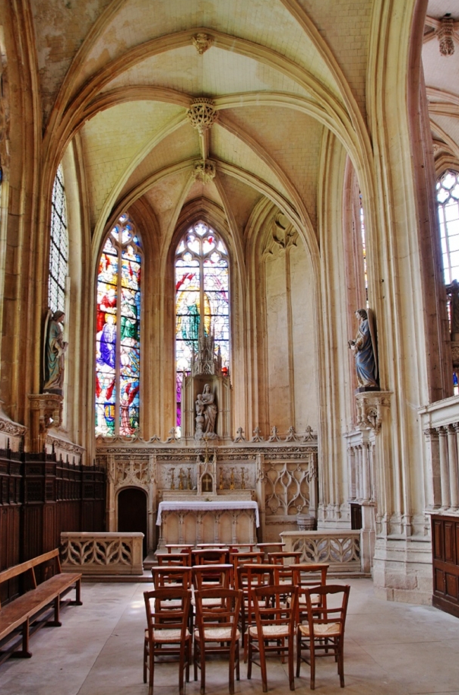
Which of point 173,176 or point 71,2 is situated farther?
point 173,176

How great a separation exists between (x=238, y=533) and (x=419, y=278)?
7547 mm

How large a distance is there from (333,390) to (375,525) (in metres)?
5.04

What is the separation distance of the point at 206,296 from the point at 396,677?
678 inches

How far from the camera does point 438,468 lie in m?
10.1

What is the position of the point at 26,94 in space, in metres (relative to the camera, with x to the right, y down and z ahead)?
(-3.82, -4.73, 12.45)

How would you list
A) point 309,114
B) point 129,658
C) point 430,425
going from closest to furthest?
point 129,658, point 430,425, point 309,114

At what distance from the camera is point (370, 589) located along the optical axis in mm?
11355

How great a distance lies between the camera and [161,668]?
6.41m

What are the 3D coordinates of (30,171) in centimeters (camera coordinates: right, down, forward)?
(-371, -327, 1232)

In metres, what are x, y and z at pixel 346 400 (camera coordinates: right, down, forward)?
(2.98, 1.35, 16.71)

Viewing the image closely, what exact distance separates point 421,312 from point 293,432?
291 inches

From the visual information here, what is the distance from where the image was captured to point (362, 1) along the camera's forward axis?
12979 millimetres

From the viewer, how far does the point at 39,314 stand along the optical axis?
39.0ft

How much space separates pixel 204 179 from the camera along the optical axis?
20.3 metres

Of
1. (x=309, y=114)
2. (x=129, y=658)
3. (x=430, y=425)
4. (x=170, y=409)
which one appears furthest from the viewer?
(x=170, y=409)

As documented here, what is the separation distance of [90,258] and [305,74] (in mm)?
7382

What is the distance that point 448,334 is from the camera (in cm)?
1124

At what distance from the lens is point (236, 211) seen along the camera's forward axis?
72.0ft

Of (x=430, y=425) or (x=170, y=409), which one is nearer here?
(x=430, y=425)

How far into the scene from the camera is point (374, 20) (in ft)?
42.4

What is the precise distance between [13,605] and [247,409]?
13688 millimetres

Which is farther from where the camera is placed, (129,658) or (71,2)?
(71,2)
